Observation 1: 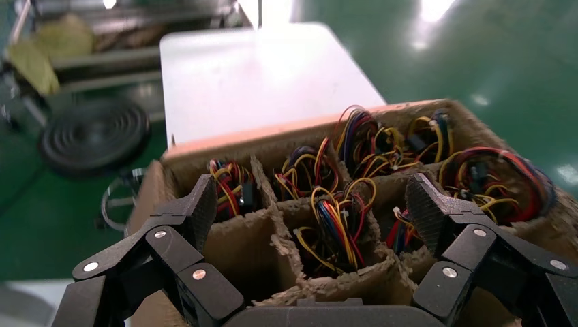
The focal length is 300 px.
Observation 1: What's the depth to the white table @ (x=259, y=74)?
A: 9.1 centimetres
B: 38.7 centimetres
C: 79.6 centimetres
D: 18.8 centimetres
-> C: 79.6 centimetres
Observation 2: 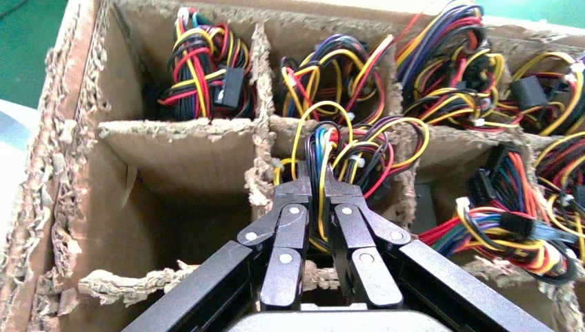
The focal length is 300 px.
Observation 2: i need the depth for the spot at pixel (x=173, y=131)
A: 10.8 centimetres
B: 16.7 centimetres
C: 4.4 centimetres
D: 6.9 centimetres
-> B: 16.7 centimetres
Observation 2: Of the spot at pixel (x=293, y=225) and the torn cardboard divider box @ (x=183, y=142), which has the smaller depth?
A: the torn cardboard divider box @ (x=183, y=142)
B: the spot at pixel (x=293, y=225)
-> B: the spot at pixel (x=293, y=225)
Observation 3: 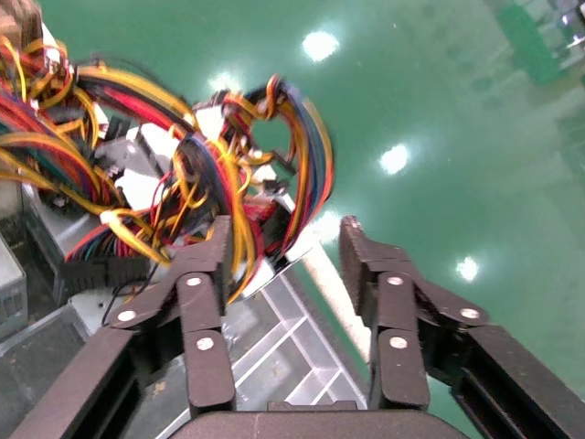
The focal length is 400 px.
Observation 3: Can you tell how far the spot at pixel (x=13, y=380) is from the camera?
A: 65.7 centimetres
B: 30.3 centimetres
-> B: 30.3 centimetres
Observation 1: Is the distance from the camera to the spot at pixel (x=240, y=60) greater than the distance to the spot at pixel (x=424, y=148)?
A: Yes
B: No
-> A: Yes
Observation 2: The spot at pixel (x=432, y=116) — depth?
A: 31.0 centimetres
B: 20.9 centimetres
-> B: 20.9 centimetres
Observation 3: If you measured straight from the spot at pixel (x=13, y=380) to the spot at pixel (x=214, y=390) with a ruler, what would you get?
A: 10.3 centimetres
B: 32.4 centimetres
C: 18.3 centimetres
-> B: 32.4 centimetres
